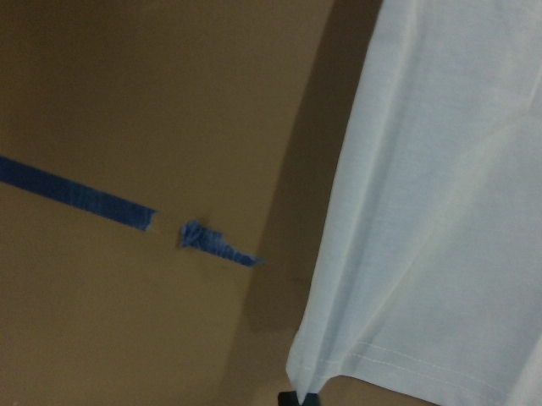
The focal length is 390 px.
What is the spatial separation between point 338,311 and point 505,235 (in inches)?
3.30

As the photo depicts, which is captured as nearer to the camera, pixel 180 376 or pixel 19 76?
pixel 19 76

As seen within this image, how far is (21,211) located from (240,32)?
111mm

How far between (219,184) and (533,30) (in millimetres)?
140

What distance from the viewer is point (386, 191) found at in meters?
0.17

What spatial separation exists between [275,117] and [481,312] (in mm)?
133

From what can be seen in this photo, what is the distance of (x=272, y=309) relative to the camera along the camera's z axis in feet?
0.57

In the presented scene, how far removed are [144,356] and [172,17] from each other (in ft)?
0.47

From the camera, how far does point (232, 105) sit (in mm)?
153

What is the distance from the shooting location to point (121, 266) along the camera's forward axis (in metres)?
0.17

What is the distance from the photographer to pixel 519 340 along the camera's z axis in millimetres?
191

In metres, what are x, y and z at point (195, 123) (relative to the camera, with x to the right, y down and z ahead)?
(-0.030, -0.032, 0.154)

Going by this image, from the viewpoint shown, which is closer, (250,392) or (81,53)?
(81,53)

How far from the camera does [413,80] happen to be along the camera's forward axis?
15.7 centimetres

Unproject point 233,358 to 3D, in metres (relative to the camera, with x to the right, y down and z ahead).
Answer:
(-0.017, 0.070, 0.179)

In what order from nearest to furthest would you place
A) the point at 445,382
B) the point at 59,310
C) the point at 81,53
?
the point at 81,53, the point at 59,310, the point at 445,382

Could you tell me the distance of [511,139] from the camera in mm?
167

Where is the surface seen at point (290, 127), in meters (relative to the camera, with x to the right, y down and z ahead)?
(0.008, -0.031, 0.157)

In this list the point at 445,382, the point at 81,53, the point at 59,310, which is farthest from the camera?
the point at 445,382

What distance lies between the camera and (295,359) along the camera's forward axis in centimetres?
16.6

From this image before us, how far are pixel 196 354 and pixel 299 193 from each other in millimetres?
87

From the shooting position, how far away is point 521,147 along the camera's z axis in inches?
6.61

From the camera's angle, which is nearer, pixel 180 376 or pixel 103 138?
pixel 103 138
